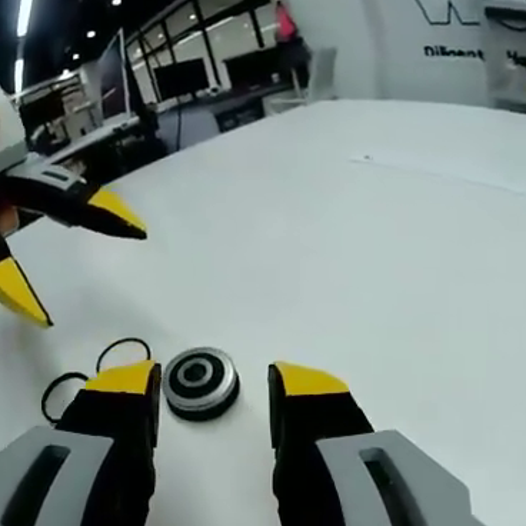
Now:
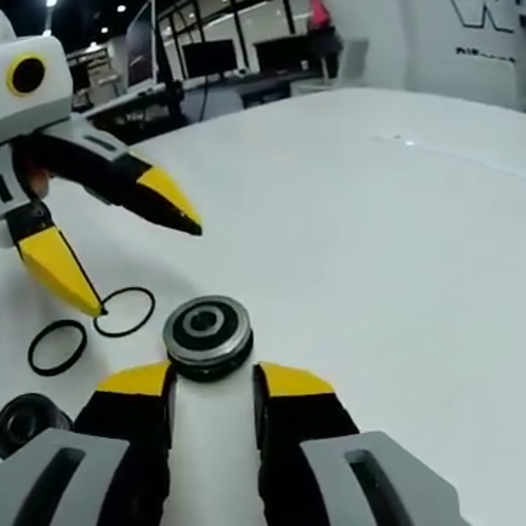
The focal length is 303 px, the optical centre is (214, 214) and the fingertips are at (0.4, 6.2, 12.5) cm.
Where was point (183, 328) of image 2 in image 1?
[178, 378]
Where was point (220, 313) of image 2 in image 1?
[209, 365]
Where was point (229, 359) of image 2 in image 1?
[220, 403]
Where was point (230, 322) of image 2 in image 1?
[218, 372]
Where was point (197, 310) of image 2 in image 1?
[189, 363]
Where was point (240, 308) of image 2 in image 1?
[226, 357]
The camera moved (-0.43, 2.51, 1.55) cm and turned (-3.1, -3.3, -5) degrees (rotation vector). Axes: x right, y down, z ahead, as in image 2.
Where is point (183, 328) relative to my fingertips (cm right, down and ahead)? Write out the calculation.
Match in image 1: (178, 378)
Lens distortion: too large to triangulate
Depth ≈ 13.3 cm
Right of the camera ≈ -1.4 cm
Down from the camera ≈ 5.3 cm
From the fingertips = (right, down, depth) − fingertips = (-1.4, 5.3, 13.3) − (0.4, 6.2, 12.5) = (-1.8, -0.9, 0.8) cm
Between the fingers? maybe
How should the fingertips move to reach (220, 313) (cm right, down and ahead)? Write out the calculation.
Match in image 1: (209, 365)
Lens distortion: too large to triangulate
Depth ≈ 13.5 cm
Right of the camera ≈ 0.3 cm
Down from the camera ≈ 4.6 cm
From the fingertips = (right, down, depth) − fingertips = (0.3, 4.6, 13.5) − (0.4, 6.2, 12.5) = (-0.1, -1.6, 1.0) cm
Between the fingers? maybe
